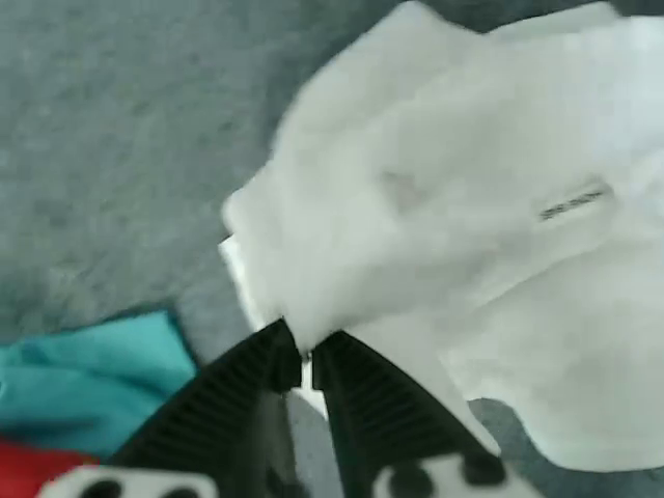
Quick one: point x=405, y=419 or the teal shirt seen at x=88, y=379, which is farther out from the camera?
The teal shirt seen at x=88, y=379.
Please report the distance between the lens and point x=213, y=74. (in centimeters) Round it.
About 22 centimeters.
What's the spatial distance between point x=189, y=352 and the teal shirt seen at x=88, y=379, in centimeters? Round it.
About 5 centimeters.
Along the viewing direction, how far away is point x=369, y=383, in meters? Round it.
About 0.10 meters.
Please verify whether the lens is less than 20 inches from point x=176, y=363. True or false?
True.
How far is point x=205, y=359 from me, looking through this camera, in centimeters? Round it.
About 24 centimeters.
